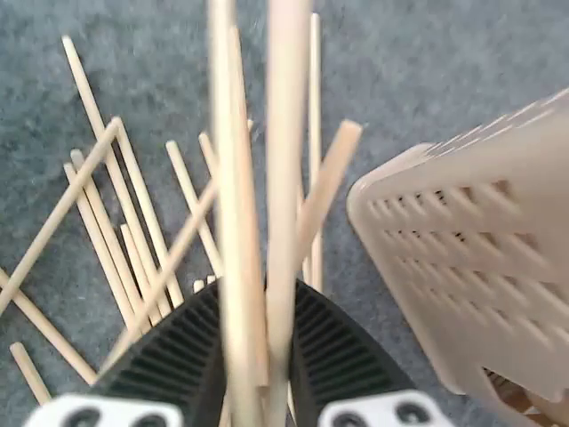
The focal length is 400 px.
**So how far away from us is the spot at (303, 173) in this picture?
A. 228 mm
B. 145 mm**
A

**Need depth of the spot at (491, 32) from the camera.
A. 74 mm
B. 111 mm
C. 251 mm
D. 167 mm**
C

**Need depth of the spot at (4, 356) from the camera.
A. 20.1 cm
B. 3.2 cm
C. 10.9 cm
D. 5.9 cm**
A

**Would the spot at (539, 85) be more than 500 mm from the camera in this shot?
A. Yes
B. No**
B

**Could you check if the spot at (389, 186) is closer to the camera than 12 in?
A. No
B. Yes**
B

